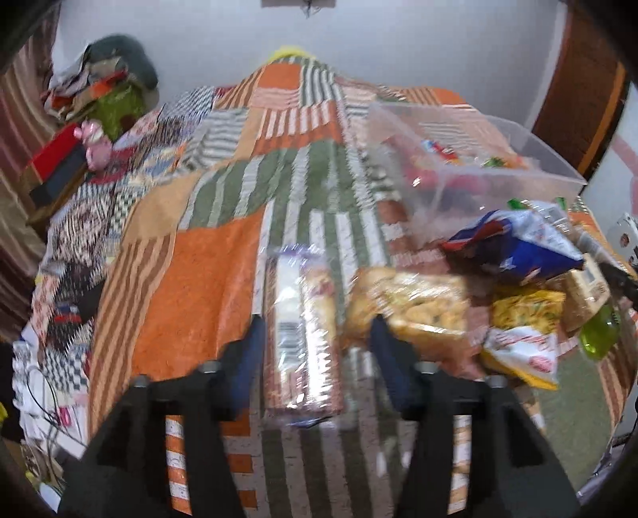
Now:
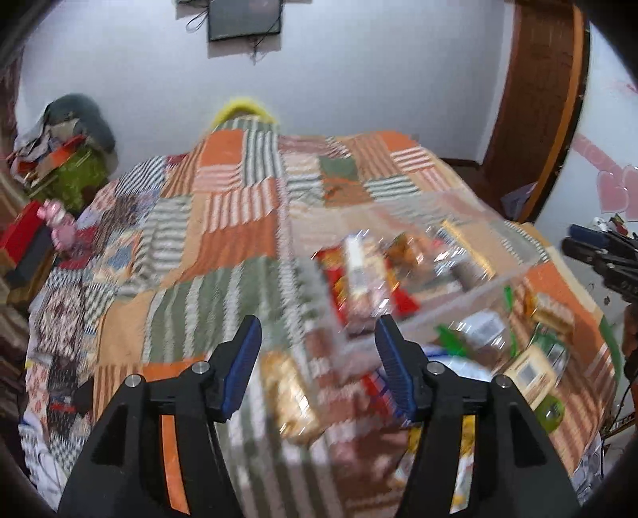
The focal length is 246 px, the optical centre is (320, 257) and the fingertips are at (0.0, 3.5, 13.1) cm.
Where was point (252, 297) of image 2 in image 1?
[322, 165]
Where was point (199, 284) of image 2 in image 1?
[260, 159]
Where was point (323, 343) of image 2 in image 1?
[395, 211]
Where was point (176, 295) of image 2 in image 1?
[231, 169]
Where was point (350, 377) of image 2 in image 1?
[427, 242]
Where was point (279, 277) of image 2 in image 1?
[347, 160]
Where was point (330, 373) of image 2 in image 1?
[404, 238]
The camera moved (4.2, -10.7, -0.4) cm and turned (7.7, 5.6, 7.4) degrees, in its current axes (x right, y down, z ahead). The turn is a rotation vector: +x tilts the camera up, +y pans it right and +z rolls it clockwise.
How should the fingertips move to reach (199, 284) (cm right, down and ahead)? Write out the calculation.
Match in image 1: (260, 159)
Lens distortion: too large to triangulate
Depth ~ 29.3 cm
Right of the camera ~ -15.8 cm
Down from the camera ~ 3.5 cm
From the fingertips = (right, down, depth) - fingertips = (-15.8, 3.5, 29.3) - (0.0, 3.5, 13.1) = (-15.8, 0.0, 16.2) cm
Between the fingers? no
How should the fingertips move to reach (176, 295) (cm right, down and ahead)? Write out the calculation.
Match in image 1: (231, 169)
Lens distortion: too large to triangulate
Depth ~ 28.2 cm
Right of the camera ~ -18.9 cm
Down from the camera ~ 5.0 cm
From the fingertips = (right, down, depth) - fingertips = (-18.9, 5.0, 28.2) - (0.0, 3.5, 13.1) = (-18.9, 1.5, 15.1) cm
Between the fingers? no
